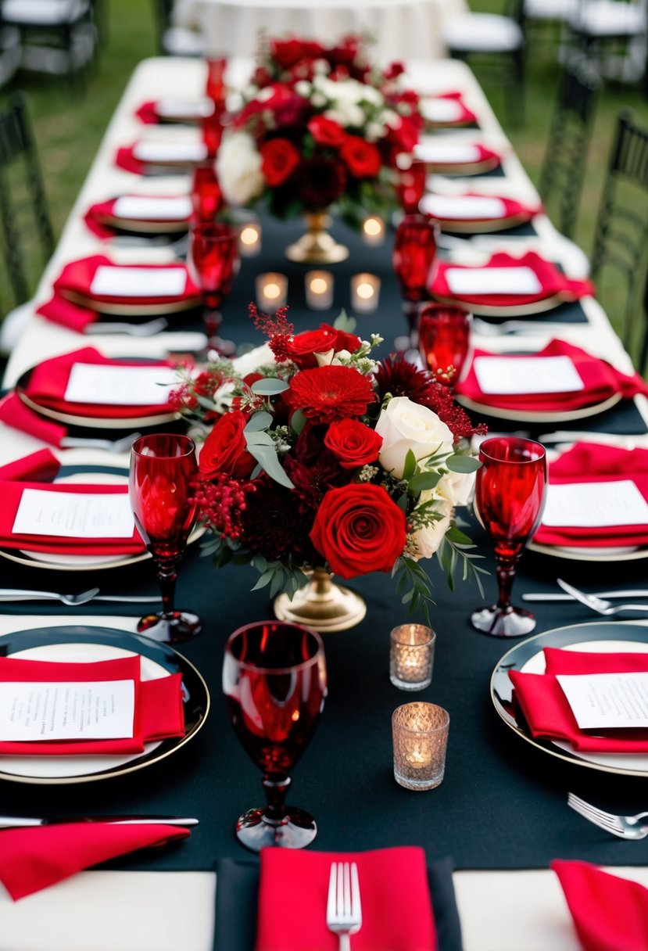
- In this picture, how far from the camera is the red cloth napkin at <514, 300>?
- Roughly 2.35m
- how much further back is the gold footed vase at <321, 604> compared to the red glass goblet at <273, 720>
- Roughly 0.35m
- How far off is the menu card at <74, 514> from the red cloth napkin at <514, 300>?
- Roughly 0.80m
- Hey, which is nearer the camera, the glass votive cup at <419, 744> or the menu card at <74, 514>?
- The glass votive cup
